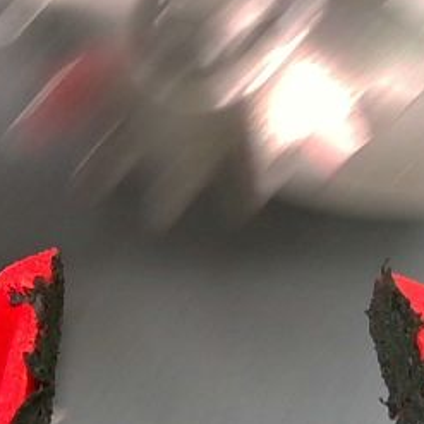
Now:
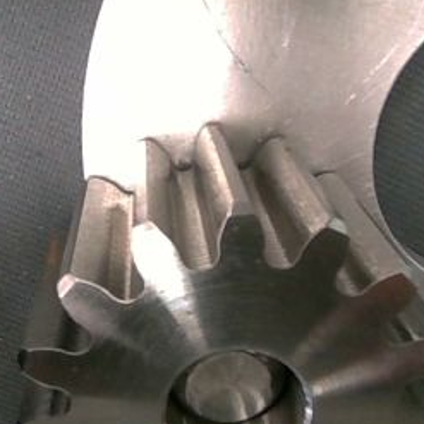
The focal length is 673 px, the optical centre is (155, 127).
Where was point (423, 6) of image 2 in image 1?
out of view
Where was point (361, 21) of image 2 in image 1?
out of view
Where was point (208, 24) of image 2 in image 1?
out of view
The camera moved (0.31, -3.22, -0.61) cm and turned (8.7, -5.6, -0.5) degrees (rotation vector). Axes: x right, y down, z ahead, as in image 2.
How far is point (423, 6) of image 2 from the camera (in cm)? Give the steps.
Match in image 1: out of view, so can't triangulate
Depth by eye ≈ 9.6 cm
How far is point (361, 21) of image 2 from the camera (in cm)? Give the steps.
Match in image 1: out of view, so can't triangulate
Depth by eye ≈ 9.6 cm
